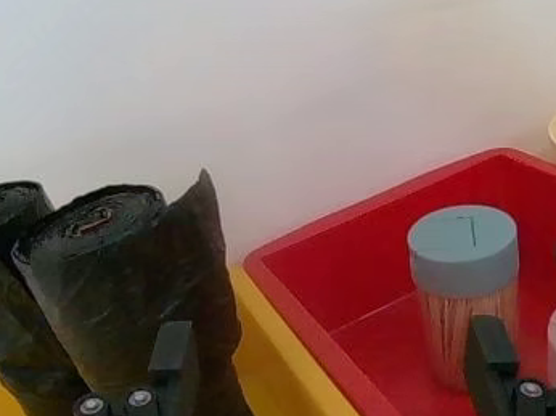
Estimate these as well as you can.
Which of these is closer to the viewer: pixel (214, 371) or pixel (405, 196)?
pixel (214, 371)
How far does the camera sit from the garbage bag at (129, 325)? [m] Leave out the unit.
0.184
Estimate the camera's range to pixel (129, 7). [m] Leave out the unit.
0.310
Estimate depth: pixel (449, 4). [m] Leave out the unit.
0.382
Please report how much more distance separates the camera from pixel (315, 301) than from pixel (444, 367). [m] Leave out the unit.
0.062
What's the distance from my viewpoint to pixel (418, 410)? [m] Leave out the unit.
0.318
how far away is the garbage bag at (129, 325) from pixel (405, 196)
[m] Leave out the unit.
0.237
